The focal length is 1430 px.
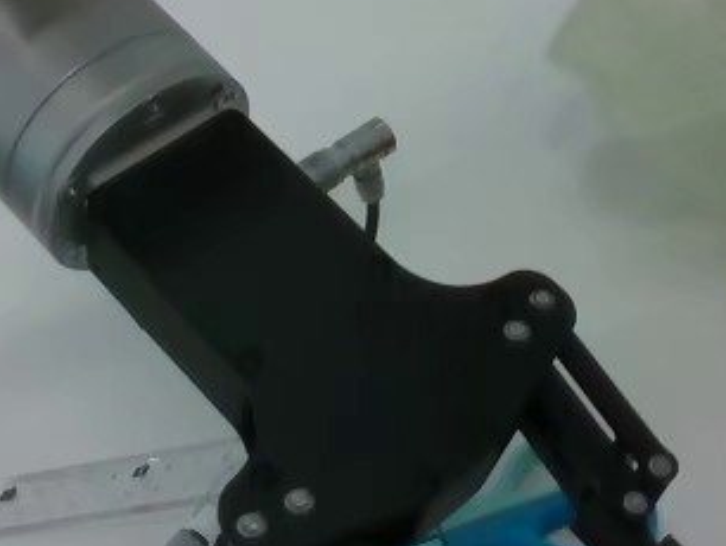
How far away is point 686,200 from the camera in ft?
1.636

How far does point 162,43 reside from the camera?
0.305 metres

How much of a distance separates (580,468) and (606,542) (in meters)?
0.017

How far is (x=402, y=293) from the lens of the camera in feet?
0.936

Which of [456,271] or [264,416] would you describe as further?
[456,271]

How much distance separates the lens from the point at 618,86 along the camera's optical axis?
1.630 feet

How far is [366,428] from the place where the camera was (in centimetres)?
26.7

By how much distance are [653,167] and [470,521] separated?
19.7 centimetres

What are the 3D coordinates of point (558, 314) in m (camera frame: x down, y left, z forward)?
(0.008, -0.039, 0.287)

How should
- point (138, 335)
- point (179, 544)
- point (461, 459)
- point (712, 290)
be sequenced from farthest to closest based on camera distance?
point (138, 335), point (712, 290), point (179, 544), point (461, 459)

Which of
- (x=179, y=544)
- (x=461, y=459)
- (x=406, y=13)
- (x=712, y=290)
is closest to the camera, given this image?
(x=461, y=459)

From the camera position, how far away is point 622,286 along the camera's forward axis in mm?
464

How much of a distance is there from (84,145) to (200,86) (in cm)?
2.9

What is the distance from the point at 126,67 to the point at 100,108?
11 millimetres

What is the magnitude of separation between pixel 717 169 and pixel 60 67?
0.217 meters

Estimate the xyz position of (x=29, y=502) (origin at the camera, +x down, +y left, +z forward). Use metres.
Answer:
(0.071, 0.104, 0.448)

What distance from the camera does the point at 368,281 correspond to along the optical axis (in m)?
0.286

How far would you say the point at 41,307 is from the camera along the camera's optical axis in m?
0.556

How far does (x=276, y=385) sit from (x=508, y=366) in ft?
0.148

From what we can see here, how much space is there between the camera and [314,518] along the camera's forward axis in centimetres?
25.6

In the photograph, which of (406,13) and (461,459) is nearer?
(461,459)

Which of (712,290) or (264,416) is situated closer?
(264,416)

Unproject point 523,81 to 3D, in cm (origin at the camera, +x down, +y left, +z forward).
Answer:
(-8.2, -6.9, 61.5)
